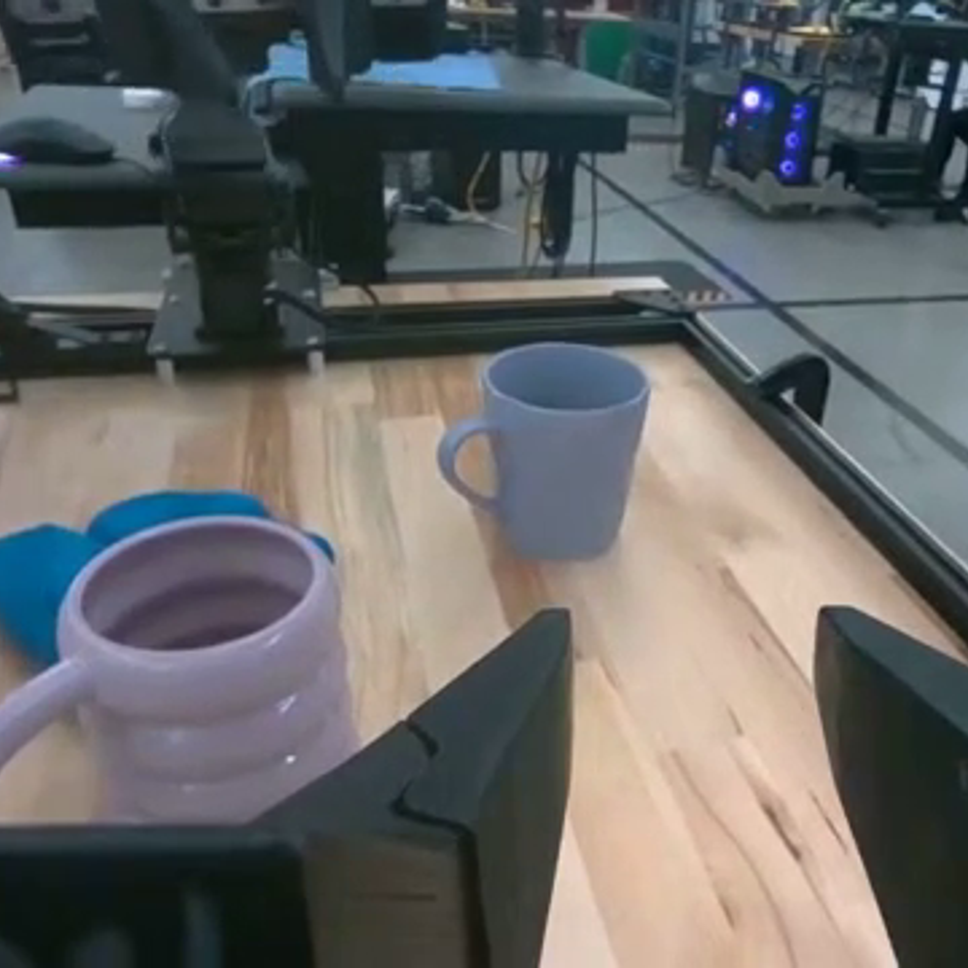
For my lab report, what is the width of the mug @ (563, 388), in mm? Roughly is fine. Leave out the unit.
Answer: 97
